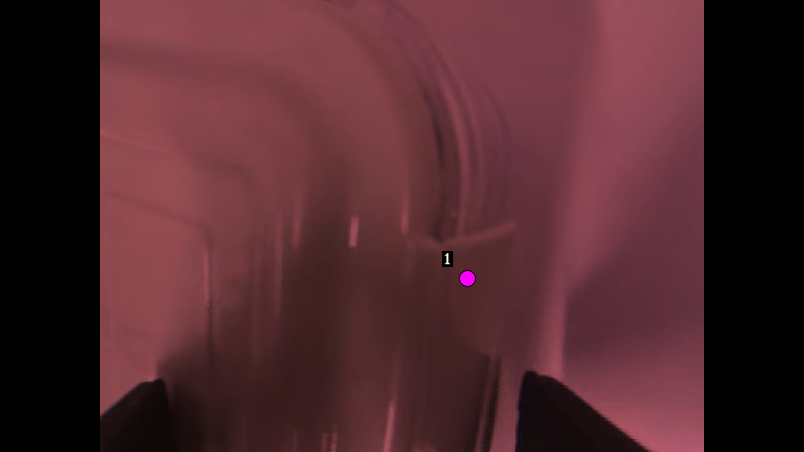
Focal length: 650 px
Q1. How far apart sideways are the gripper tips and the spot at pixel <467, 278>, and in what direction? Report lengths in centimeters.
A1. right: 1.7

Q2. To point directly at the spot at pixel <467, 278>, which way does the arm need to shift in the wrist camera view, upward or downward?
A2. up

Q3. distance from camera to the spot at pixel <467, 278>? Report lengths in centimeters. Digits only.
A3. 9.0

